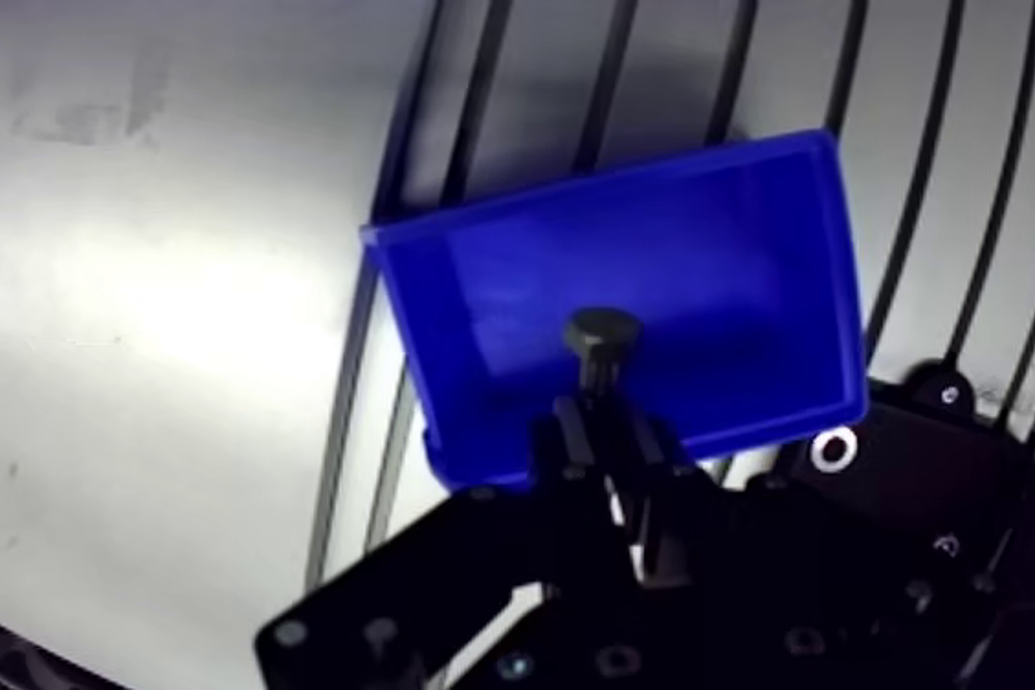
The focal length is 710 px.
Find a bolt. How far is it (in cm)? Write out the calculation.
Pixel: (602, 329)
Opposite edges: (580, 377), (613, 309)
Size in the image = √((613 - 580)² + (377 - 309)²) = 76 px
Physical size ≈ 1.8 cm
Distance from the camera = focal length × physical size / size in the image = 710 × 1.8 / 76 = 16.8 cm
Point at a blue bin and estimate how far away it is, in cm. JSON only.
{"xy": [696, 241], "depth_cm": 28.3}
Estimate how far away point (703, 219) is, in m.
0.28
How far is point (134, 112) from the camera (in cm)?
28.0
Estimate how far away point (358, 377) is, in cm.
32.0
